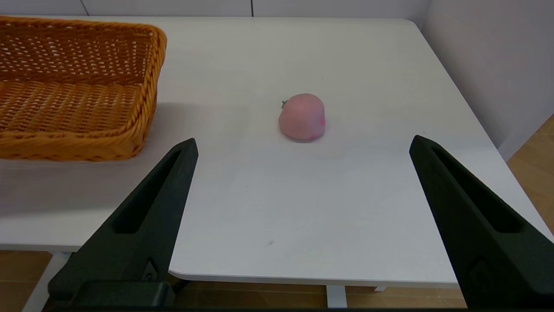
The camera sees the peach at a depth of 34.3 cm.
Between the peach at (301,117) and the basket at (78,86), the distance is 34.6 cm.
The breadth of the peach is about 5.9 cm.
